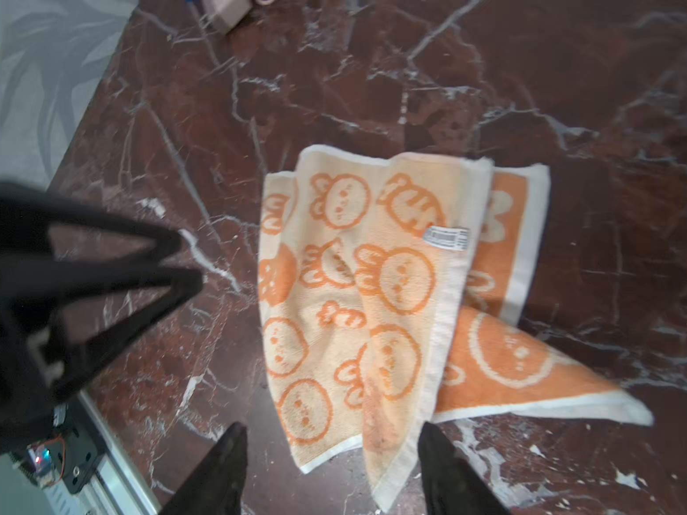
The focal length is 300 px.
Determine if the end effector, advanced 30 cm along its pointing direction, would still be short of the towel at 374,298.
no
How far do I need to slide sideways to line up with the towel at 374,298? Answer in centimetres. Leave out the unit. Count left as positive.
-3.7
